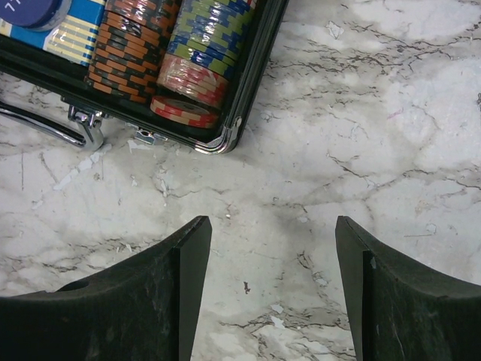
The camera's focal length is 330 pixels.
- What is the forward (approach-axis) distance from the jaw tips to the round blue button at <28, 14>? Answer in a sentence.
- Depth-wise, along the approach, the round blue button at <28, 14> lies in front of the fingers by 12.1 cm.
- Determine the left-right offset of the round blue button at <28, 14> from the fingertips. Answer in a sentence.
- With respect to the gripper tips, the lateral displacement of the round blue button at <28, 14> is 15.0 cm to the left.
